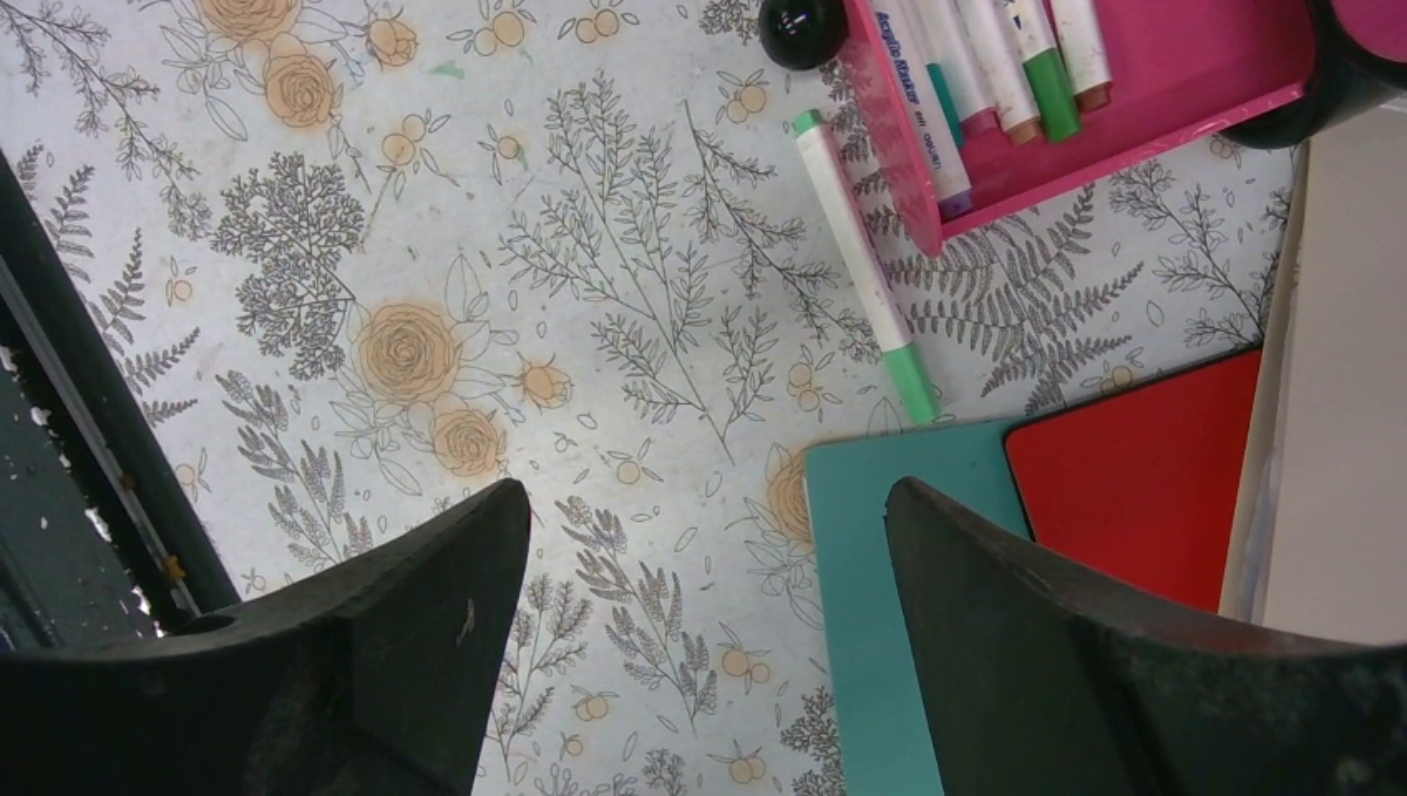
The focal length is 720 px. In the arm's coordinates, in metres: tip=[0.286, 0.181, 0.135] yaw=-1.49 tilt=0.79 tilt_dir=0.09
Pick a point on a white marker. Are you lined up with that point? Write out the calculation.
White marker: pixel (813, 131)
Where the gripper would land, going straight down: (714, 424)
Offset right in the image: about 0.036 m
Offset up in the image: about 0.107 m
Image right, in the arm's axes = (cos(yaw), sin(yaw)) = (cos(-1.49), sin(-1.49)) = (0.081, -0.997)
Image up, in the arm's axes = (-sin(yaw), cos(yaw)) = (0.997, 0.081)
Move = offset right * image right + offset up * image up = 0.036 * (0.081, -0.997) + 0.107 * (0.997, 0.081) = (0.110, -0.027) m
Goal = tip + move = (0.286, 0.181) + (0.110, -0.027) = (0.396, 0.154) m
Length of the move = sqrt(0.110^2 + (-0.027)^2) = 0.113 m
Lined up (within 0.02 m)? 0.113 >= 0.02, so no
